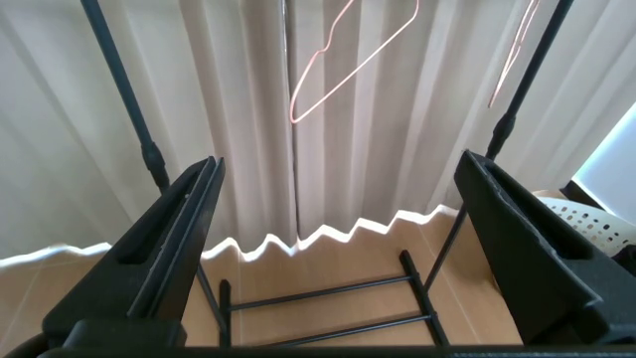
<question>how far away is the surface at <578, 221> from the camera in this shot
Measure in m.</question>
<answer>about 1.231m</answer>
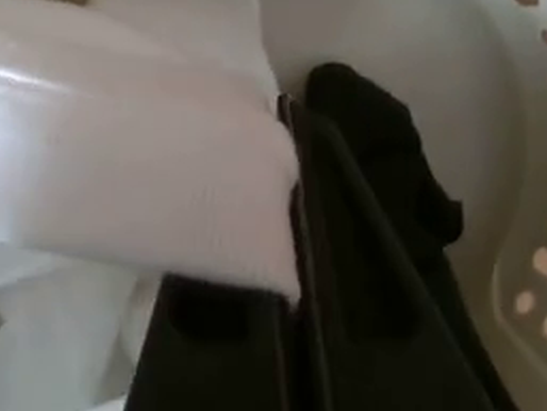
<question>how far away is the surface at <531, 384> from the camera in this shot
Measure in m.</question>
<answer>about 0.417m</answer>
